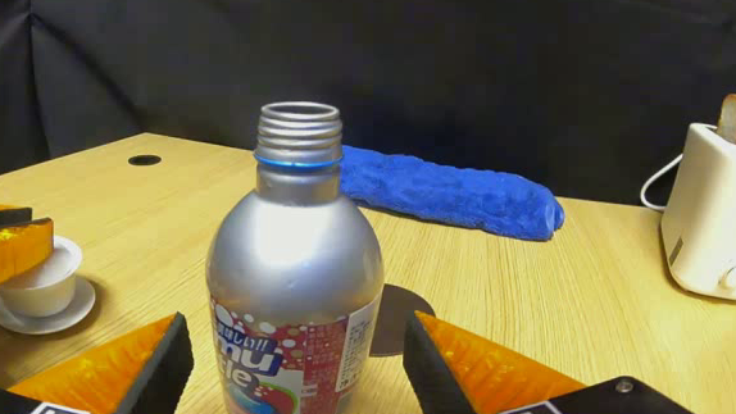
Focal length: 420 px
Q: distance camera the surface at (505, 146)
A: 555 mm
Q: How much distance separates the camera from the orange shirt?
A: Not in view
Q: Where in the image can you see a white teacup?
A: (44, 295)
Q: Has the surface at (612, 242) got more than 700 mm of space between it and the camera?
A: No
